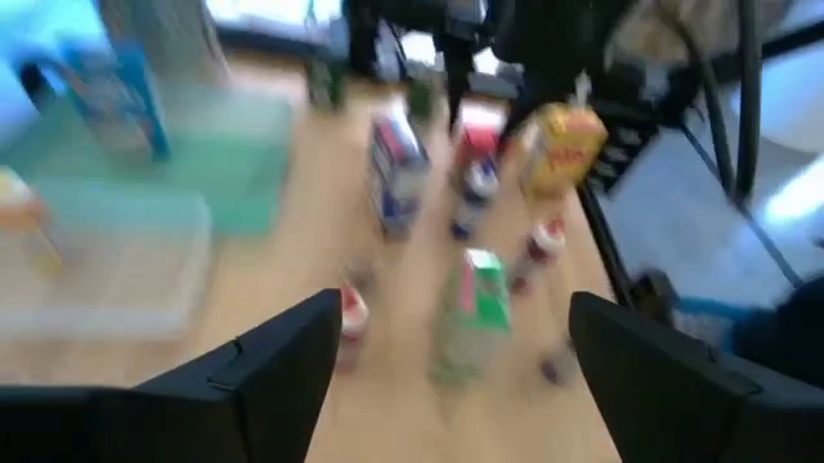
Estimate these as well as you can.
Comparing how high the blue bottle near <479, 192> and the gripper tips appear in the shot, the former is higher.
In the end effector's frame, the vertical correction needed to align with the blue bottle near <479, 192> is 6.0 centimeters down.
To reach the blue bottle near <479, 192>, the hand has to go right.
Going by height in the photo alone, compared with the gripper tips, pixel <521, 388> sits lower.
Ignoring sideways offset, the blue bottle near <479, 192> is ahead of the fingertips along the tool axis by 36.6 centimeters.
